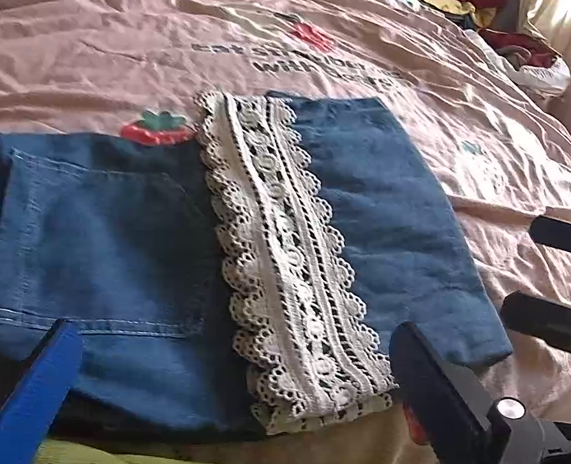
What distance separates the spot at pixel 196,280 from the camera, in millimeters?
188 mm
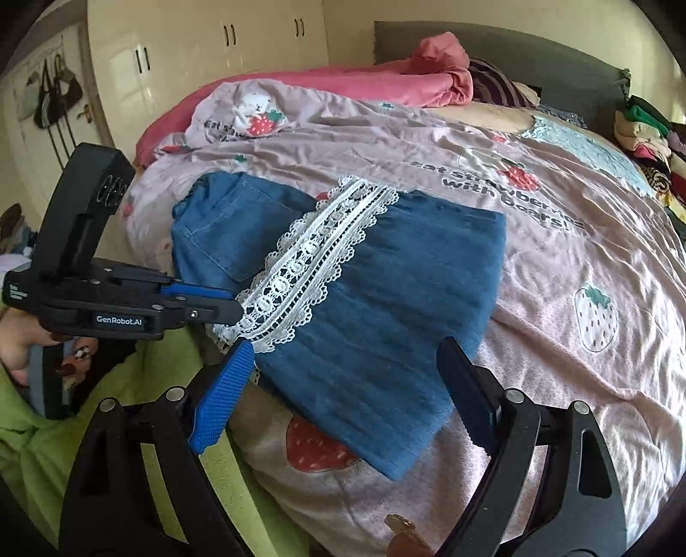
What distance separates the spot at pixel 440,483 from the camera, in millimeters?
104 mm
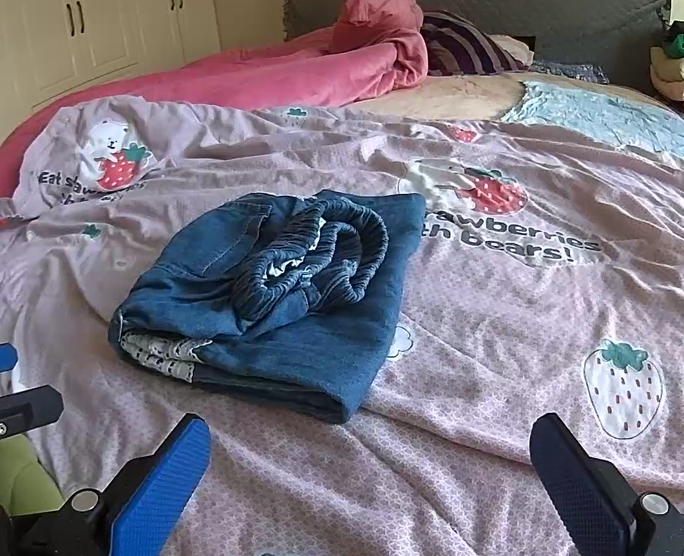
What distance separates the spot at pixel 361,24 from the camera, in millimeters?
1053 mm
